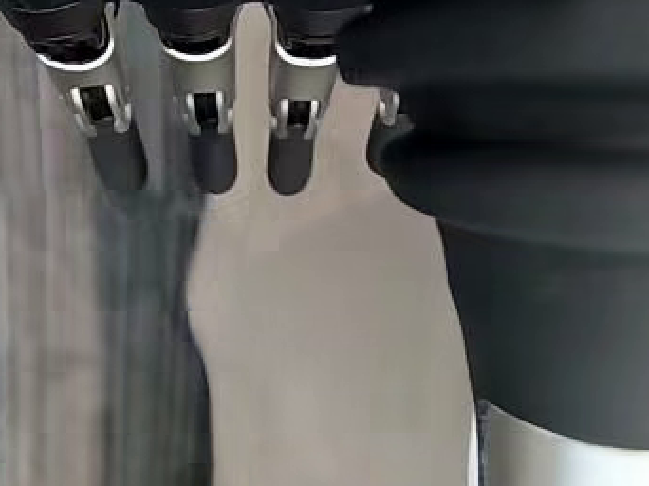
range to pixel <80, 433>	57.9 centimeters.
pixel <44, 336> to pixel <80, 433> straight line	11.5 centimeters.
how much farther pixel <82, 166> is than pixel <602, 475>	48.0 centimeters.
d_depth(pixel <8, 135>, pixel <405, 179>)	45.2 centimeters.
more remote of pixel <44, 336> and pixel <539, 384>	Pixel <44, 336>.
